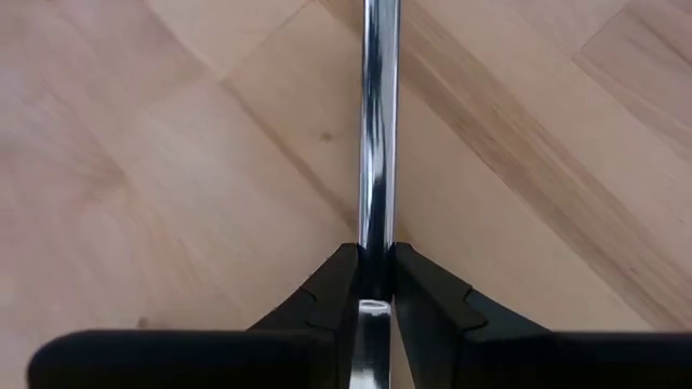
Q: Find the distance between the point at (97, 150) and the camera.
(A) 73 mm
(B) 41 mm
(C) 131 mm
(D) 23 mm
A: (C)
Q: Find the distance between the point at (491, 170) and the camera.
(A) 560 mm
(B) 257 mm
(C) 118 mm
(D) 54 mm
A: (C)
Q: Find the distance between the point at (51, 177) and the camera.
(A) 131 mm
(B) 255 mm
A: (A)
